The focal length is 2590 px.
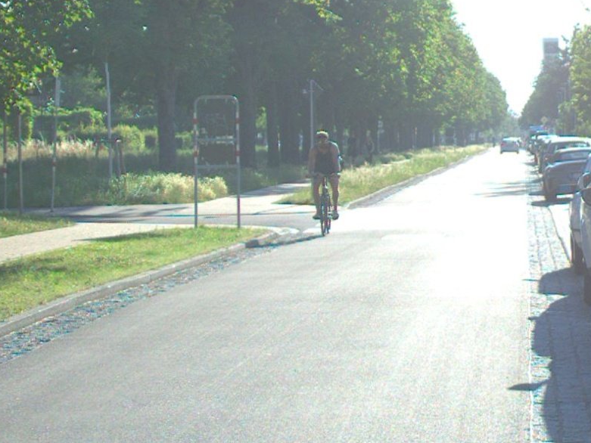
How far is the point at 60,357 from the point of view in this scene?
768 inches

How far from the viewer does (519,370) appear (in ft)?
57.6

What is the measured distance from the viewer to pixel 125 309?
973 inches

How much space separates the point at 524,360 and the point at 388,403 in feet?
10.1

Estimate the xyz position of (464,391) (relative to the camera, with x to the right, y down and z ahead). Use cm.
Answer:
(105, 106, 1616)

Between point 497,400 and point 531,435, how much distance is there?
187cm

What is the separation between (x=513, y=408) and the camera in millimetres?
15234

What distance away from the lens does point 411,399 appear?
15.7m

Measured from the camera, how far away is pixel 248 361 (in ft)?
59.6

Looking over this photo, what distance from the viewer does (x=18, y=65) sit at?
44.4 meters

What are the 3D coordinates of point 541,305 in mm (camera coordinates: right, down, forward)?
(2285, 771, 24048)

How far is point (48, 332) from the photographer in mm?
22052

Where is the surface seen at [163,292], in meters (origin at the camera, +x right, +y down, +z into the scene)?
(-1.37, 0.74, 27.02)

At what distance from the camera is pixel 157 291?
27.5m
